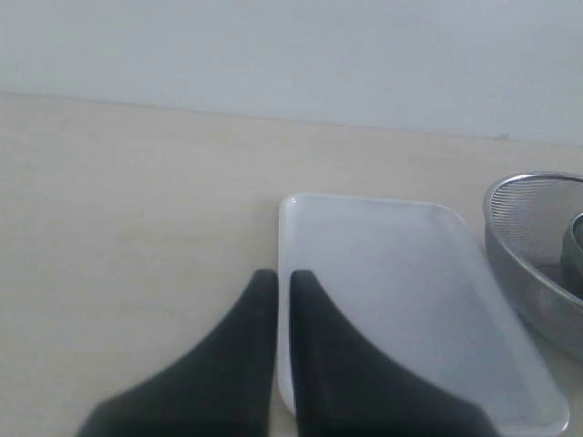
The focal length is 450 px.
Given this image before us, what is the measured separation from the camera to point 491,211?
35.8 cm

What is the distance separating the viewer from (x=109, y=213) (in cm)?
42.3

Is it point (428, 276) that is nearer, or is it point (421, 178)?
point (428, 276)

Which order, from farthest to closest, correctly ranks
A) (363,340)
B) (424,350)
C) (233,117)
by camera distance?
1. (233,117)
2. (424,350)
3. (363,340)

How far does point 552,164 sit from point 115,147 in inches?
22.70

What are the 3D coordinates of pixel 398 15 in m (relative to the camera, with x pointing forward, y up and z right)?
(0.564, 0.228, 0.136)

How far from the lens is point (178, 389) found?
0.062 m

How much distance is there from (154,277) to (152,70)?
339 mm

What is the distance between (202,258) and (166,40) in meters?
0.325

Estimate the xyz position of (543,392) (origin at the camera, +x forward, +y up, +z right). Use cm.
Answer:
(31.2, -13.5, 17.5)

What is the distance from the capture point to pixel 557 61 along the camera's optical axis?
606mm

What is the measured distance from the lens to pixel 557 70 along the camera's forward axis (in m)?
0.614

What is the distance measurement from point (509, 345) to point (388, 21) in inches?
15.92

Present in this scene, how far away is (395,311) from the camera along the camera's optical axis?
0.362 meters

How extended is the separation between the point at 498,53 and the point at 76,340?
585 mm

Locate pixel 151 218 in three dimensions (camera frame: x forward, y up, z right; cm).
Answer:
(42.4, -1.9, -13.0)

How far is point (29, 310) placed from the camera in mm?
321

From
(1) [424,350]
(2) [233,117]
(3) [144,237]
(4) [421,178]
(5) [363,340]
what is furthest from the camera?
(2) [233,117]

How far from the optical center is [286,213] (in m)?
0.449

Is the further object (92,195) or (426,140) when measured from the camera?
(426,140)

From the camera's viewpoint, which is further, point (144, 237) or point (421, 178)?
point (421, 178)

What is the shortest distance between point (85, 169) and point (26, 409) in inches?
10.70

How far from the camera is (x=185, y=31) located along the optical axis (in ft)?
1.863
